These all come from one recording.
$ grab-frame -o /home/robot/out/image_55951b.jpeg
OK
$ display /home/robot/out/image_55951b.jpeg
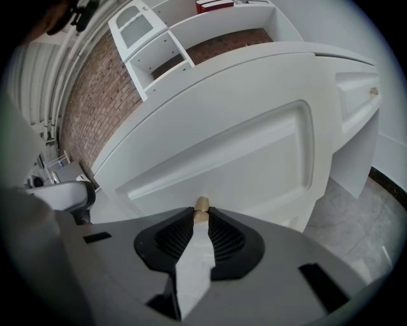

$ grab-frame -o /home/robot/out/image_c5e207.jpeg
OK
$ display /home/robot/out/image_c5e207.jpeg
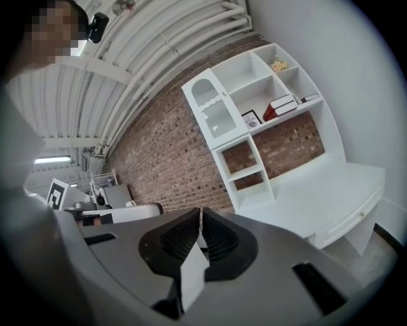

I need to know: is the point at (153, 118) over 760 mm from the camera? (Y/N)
Y
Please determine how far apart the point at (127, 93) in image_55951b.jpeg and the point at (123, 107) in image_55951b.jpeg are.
133 mm
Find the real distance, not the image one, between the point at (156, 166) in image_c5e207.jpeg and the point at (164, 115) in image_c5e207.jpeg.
776 mm
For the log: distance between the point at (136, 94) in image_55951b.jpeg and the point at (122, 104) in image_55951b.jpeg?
190 mm
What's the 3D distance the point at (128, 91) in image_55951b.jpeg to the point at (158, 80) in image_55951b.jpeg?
607 mm
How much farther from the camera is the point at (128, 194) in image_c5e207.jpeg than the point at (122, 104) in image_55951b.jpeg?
1058 mm
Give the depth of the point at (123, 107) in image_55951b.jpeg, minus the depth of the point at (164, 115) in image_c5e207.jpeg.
-583 mm
